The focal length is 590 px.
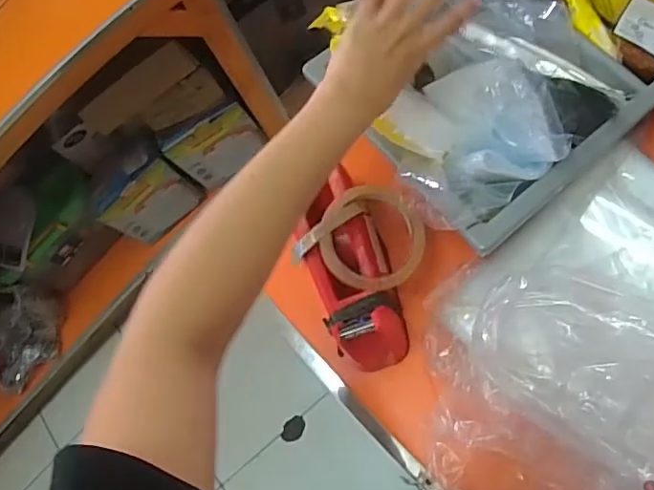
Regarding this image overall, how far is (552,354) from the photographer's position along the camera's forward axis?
52.3 cm

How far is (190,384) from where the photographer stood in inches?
12.99

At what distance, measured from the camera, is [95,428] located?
275 millimetres

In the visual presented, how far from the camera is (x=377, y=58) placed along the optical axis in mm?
445

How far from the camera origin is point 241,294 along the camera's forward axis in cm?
36.8

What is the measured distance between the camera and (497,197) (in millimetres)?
515

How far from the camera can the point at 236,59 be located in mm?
1126

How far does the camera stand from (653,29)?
503 mm

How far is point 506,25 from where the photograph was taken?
23.02 inches

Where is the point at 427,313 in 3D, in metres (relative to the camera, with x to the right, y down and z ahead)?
(0.099, 0.068, 0.571)
